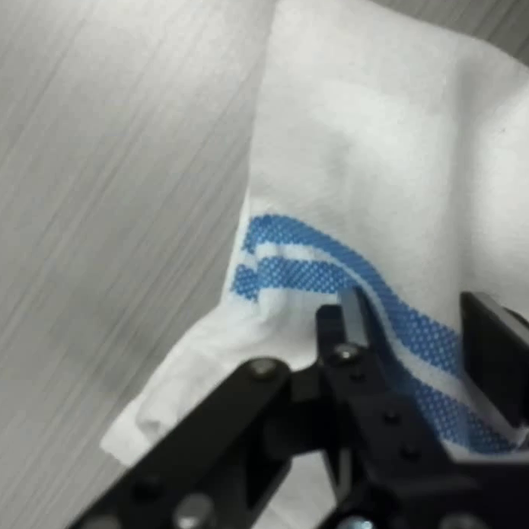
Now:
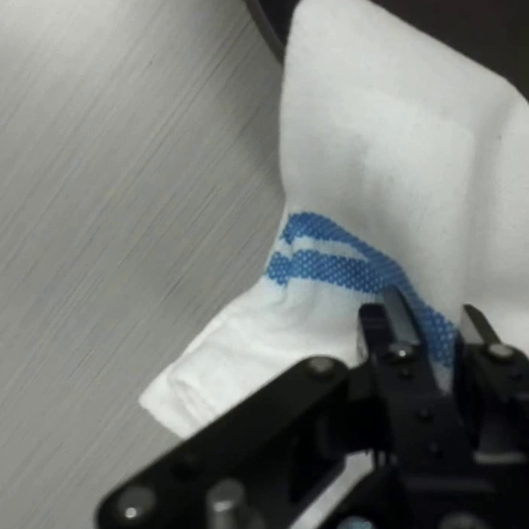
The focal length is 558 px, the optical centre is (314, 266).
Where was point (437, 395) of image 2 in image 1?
on the gripper
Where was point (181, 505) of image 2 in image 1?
on the gripper
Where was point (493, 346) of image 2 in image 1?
on the gripper
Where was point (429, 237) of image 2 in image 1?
moved
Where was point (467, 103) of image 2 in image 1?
moved
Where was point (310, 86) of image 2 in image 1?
moved
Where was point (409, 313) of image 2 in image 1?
on the gripper
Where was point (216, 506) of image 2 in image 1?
on the gripper
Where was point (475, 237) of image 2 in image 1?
moved
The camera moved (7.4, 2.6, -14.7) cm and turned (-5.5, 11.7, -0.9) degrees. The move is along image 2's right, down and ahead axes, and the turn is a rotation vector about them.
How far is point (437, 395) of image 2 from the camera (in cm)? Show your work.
Same point in image 1: it moves with the camera, so can't triangulate
Estimated depth ≈ 10.6 cm
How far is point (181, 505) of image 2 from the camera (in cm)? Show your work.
Same point in image 1: it moves with the camera, so can't triangulate
Estimated depth ≈ 8.2 cm
